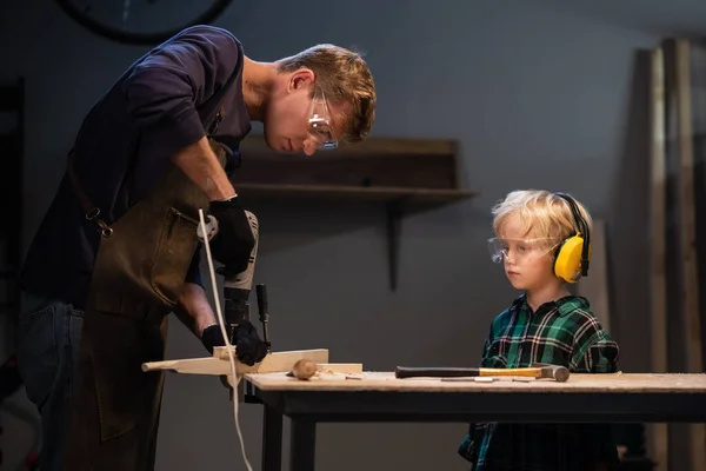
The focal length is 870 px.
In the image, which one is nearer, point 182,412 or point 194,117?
point 194,117

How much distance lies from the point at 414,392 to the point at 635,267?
2723 millimetres

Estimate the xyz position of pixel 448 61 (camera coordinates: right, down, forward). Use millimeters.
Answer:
(425, -770, 3865)

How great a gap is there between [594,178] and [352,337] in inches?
51.9

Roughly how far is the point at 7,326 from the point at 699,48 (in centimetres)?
325

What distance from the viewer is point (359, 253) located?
371 centimetres

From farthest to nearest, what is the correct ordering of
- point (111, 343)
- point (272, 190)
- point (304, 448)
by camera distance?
point (272, 190) → point (111, 343) → point (304, 448)

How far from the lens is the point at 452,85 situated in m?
3.86

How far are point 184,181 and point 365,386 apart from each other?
61cm

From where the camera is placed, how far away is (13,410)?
344 centimetres

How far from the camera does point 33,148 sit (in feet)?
11.6

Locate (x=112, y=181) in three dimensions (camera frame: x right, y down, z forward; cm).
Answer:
(-47, -11, 172)

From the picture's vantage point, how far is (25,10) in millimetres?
3588

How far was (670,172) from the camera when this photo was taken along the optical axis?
12.9ft

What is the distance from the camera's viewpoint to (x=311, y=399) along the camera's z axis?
1.41 meters

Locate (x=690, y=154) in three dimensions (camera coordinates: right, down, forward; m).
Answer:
(1.47, -0.35, 3.79)

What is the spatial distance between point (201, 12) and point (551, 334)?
7.26 ft

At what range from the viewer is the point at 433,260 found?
3.78 metres

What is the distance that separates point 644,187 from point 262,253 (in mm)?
1751

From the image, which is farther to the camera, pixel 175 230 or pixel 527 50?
pixel 527 50

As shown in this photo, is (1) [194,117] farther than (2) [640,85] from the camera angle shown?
No

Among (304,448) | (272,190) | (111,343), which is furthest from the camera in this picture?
(272,190)

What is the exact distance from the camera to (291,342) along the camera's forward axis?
3.64 m
